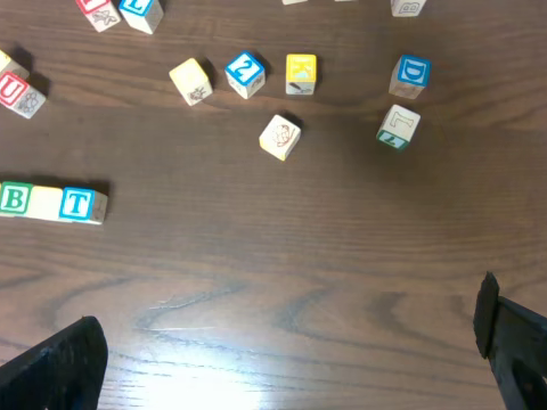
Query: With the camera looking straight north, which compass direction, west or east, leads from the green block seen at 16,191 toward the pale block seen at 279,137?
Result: East.
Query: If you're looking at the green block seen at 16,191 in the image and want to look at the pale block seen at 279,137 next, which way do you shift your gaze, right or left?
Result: Right.
